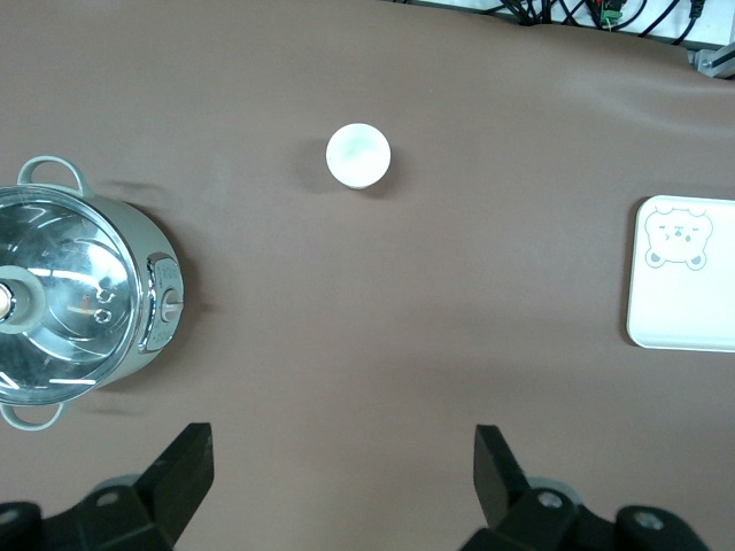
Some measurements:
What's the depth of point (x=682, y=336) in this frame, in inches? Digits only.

25.5

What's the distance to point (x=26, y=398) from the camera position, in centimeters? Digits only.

49.1

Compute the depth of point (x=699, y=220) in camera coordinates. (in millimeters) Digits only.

642

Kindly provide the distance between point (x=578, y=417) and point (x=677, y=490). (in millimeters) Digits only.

194

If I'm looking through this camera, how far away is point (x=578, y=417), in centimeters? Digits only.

65.5

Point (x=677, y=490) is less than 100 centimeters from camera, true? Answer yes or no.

Yes

